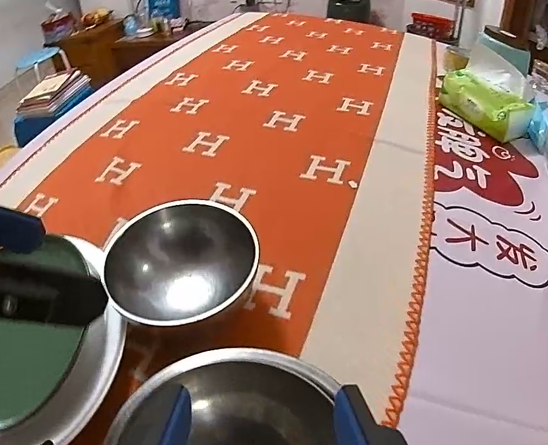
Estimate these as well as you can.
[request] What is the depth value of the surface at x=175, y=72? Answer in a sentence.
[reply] The depth is 0.641 m.
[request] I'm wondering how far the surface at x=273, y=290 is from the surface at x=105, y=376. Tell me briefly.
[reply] Estimated: 0.144 m.
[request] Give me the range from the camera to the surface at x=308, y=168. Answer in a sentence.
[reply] The surface at x=308, y=168 sits about 0.415 m away.
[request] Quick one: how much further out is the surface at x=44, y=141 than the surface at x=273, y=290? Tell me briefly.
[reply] Estimated 0.201 m.
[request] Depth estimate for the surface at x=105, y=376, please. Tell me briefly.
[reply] 0.224 m, roughly.
